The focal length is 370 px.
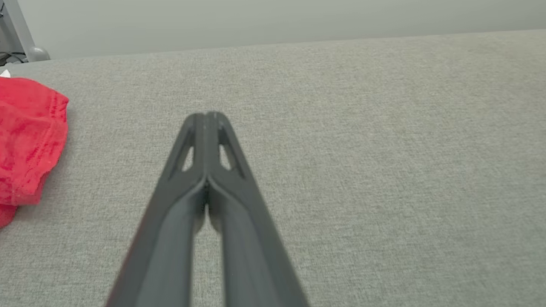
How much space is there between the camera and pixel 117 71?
1.304ft

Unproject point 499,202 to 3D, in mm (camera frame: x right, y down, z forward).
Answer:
(154, 32, 293)

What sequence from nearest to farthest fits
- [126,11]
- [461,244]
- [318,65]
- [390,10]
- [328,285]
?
[328,285], [461,244], [318,65], [126,11], [390,10]

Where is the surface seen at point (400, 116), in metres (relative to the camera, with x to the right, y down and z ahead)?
(0.111, -0.034, 0.351)

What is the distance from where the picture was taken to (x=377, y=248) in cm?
26.1

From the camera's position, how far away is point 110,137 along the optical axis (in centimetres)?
30.8

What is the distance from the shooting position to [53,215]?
0.252 meters

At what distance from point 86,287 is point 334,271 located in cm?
15.5

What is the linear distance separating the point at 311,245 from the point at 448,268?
0.082 m

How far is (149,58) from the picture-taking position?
434 millimetres

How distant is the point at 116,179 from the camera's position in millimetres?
277

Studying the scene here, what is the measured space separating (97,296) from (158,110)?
176 mm

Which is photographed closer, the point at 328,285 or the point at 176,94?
the point at 328,285

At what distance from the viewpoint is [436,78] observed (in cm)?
40.5

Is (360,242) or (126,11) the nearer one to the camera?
(360,242)

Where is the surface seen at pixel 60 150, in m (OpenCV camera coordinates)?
(-0.175, 0.000, 0.275)

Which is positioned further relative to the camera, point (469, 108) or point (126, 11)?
point (126, 11)

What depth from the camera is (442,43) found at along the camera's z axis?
483 millimetres

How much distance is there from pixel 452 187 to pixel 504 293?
7.4cm

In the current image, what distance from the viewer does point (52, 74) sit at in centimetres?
39.1

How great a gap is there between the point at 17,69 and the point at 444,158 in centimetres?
48.0

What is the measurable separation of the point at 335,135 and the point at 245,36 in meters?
0.416

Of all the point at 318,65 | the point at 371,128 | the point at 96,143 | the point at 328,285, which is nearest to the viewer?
the point at 328,285
